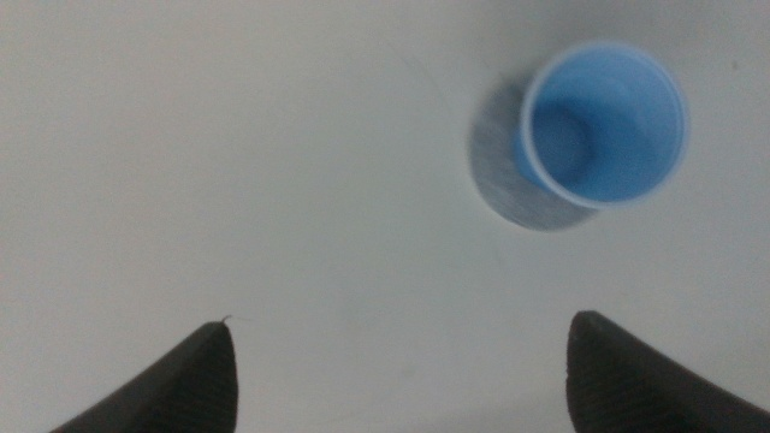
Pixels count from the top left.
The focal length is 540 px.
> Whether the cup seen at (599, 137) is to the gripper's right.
Yes
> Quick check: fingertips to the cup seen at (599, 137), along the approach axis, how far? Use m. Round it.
Approximately 0.19 meters
